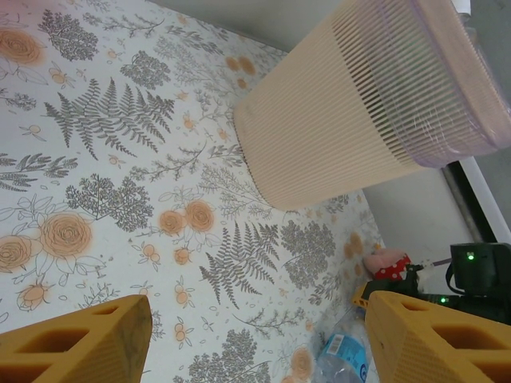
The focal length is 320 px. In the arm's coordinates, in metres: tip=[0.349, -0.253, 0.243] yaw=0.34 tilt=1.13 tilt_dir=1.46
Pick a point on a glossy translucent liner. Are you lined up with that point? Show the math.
Glossy translucent liner: at (455, 104)
Going straight down, the gripper lands at: (60, 345)
Offset right in the picture ≈ 0.206 m
Offset up in the picture ≈ 0.188 m
Picture right, in the arm's axes = (cos(yaw), sin(yaw)) = (cos(0.34), sin(0.34)) = (0.943, 0.333)
Picture up, in the arm's axes = (-sin(yaw), cos(yaw)) = (-0.333, 0.943)
Move = offset right * picture right + offset up * picture up = 0.206 * (0.943, 0.333) + 0.188 * (-0.333, 0.943) = (0.132, 0.246) m
New position = tip + move = (0.349, -0.253) + (0.132, 0.246) = (0.481, -0.007) m
Distance to move = sqrt(0.132^2 + 0.246^2) = 0.279 m
Lined up (within 0.02 m)? 0.279 >= 0.02, so no
